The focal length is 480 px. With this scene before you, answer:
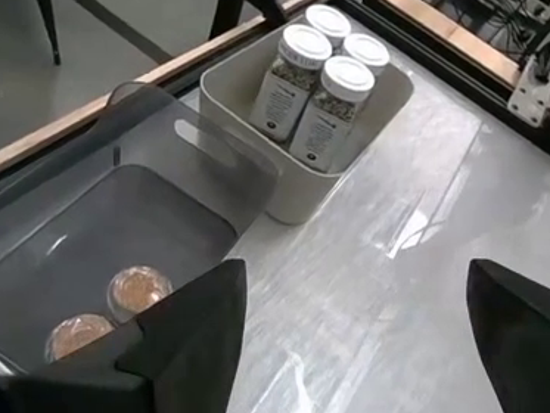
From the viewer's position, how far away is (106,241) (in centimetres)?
37.0

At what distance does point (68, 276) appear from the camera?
1.136 ft

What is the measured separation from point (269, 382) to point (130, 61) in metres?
1.61

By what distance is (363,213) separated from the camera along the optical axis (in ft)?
1.50

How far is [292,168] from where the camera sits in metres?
0.36

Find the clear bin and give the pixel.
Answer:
(67, 247)

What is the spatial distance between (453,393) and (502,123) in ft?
1.30

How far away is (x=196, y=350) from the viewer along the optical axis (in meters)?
0.07

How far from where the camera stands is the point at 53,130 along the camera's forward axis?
40.5cm

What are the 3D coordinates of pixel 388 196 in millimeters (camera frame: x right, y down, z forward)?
(116, -10, 478)

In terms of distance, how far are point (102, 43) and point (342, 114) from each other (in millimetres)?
1571

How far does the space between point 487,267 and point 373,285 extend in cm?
32.2

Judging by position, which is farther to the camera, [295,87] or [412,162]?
[412,162]

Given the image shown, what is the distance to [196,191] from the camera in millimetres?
415

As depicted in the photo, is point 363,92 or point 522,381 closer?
point 522,381

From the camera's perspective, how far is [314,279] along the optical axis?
398 millimetres

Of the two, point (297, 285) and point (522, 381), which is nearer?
point (522, 381)

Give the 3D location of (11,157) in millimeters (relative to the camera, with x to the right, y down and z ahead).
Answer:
(-199, -38, 379)
